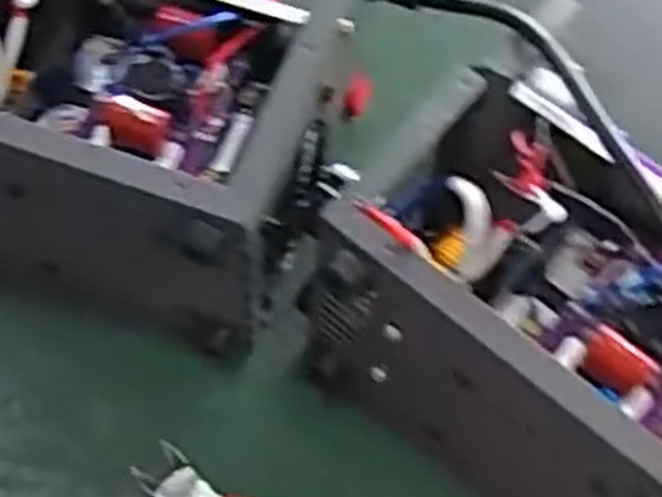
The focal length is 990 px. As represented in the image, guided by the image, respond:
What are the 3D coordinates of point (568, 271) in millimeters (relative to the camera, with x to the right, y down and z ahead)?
(109, 11, 459)

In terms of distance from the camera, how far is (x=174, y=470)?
51.8 centimetres

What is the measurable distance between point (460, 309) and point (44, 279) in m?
0.264

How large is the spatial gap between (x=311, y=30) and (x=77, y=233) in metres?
0.152

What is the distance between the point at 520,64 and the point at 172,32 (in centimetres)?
17.0

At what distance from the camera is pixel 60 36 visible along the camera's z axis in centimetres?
52.8

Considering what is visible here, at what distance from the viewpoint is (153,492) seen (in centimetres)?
50.8

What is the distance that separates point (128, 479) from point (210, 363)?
0.258ft

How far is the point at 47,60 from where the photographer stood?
1.776 ft

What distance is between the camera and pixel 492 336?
0.408m

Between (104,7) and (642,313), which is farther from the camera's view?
(104,7)

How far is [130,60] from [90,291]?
0.139m

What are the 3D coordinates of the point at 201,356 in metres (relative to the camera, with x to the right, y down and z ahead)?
(-0.073, 0.061, 0.549)

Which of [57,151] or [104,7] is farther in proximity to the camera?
[104,7]

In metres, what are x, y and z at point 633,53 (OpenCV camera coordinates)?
(0.210, -0.135, 0.703)

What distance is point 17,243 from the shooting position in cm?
52.5

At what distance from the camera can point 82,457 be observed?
20.58 inches

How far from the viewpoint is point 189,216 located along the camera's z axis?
0.434 metres

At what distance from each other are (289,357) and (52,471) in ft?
0.472

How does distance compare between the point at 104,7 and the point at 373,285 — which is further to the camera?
the point at 104,7

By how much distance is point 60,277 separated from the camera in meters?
0.557
